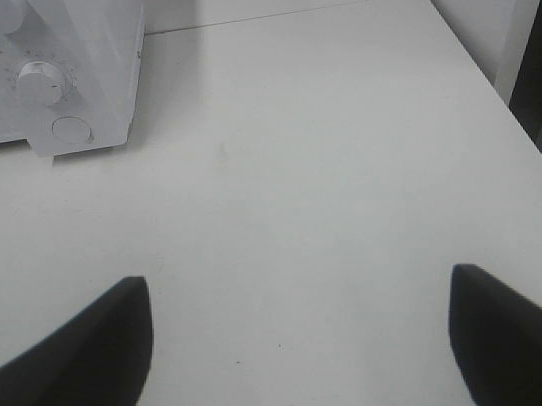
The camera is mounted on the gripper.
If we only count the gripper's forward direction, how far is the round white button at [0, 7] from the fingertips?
About 31.3 cm.
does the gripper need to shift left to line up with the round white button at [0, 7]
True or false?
True.
